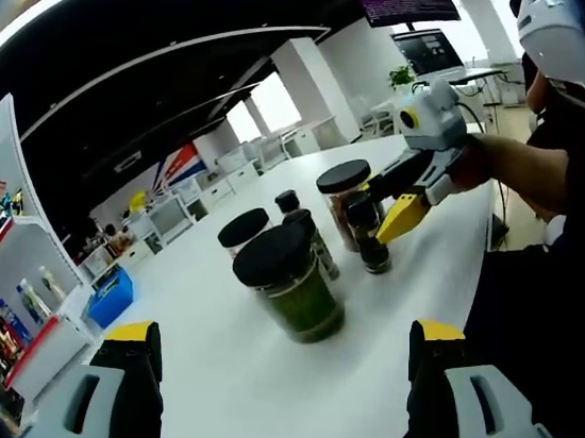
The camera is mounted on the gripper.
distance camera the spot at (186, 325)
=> 37.1 cm.
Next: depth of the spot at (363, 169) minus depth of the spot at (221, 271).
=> -21.9 cm.
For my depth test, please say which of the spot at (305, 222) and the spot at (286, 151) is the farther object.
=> The spot at (286, 151).
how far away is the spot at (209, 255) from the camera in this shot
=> 63.3 cm.
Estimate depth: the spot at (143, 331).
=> 8.4 cm.
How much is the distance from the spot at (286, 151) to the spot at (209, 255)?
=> 266.7 cm.
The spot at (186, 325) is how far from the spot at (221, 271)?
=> 16.6 cm.
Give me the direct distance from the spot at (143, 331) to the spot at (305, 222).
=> 22.7 cm.
